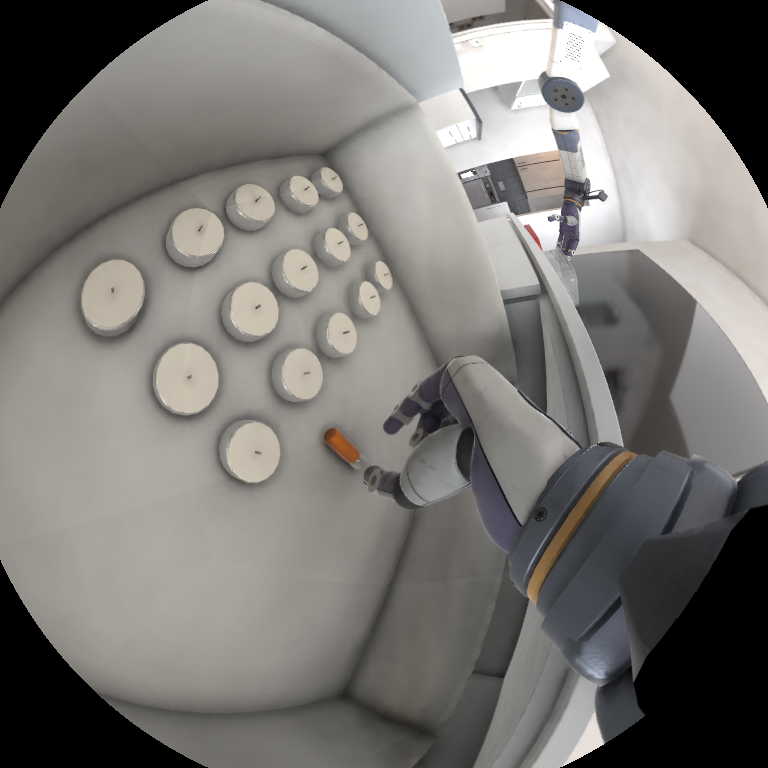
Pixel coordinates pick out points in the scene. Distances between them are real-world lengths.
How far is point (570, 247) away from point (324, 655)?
0.966 meters

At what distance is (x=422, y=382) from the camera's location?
0.556 feet

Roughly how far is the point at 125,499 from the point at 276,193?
0.809 ft

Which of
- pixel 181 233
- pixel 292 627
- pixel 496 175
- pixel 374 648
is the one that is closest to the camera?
pixel 181 233

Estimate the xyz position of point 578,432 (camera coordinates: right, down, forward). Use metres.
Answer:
(0.154, 0.038, 0.158)

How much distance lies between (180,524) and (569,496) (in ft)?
0.568

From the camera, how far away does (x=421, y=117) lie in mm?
160

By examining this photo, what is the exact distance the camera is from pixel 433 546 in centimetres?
26.5

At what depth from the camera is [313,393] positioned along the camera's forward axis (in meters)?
0.175

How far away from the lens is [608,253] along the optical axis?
740 mm

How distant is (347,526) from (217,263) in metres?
0.235

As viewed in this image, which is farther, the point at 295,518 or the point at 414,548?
the point at 414,548

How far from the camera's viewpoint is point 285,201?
0.558ft

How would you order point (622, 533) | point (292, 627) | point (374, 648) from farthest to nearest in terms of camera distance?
point (374, 648) → point (292, 627) → point (622, 533)

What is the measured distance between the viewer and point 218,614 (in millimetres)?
90

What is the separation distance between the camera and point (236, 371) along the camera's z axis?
0.140 meters

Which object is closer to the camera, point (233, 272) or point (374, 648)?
point (233, 272)

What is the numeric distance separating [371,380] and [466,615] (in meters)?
0.283

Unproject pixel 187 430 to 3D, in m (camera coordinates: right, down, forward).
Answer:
(-0.108, 0.026, 0.109)

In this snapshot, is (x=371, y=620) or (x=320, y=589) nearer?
(x=320, y=589)

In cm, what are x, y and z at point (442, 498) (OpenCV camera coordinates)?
(2.6, 5.2, 10.5)

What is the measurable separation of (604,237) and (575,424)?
3.664 metres

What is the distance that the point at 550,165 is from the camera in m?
2.371
